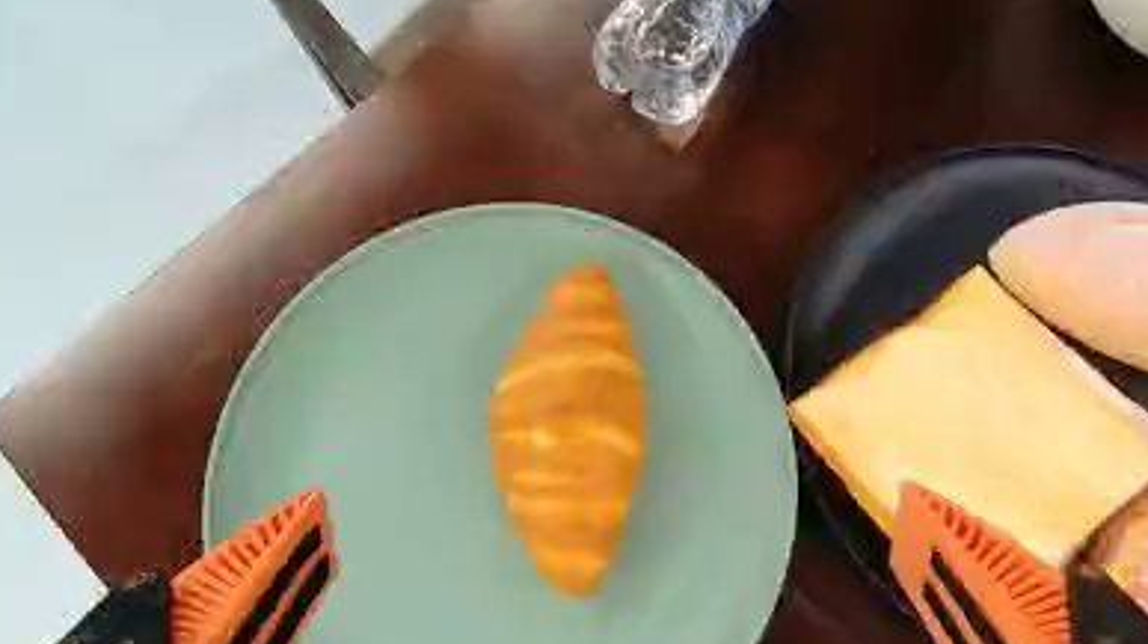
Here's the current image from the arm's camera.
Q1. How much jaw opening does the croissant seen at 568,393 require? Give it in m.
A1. 0.064 meters.

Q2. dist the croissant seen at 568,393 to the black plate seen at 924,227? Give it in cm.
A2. 20.2 centimeters.

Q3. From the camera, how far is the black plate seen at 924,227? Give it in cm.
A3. 35.7 centimeters.

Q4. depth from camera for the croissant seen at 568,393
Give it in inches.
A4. 11.6 inches.

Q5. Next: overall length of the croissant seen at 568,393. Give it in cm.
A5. 13.9 centimeters.

